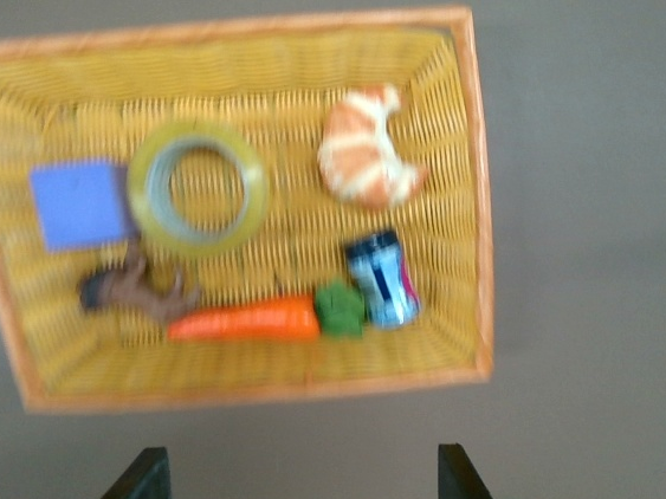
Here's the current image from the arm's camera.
Operator: What move in the gripper's own frame would carry the fingertips to the tape at (160, 153), in cm?
Robot: The fingertips need to go 12.6 cm to the left, 14.1 cm up and 21.6 cm forward.
Operator: how far the brown basket at (68, 97) from gripper fingers
Answer in cm.
Robot: approx 37.0 cm
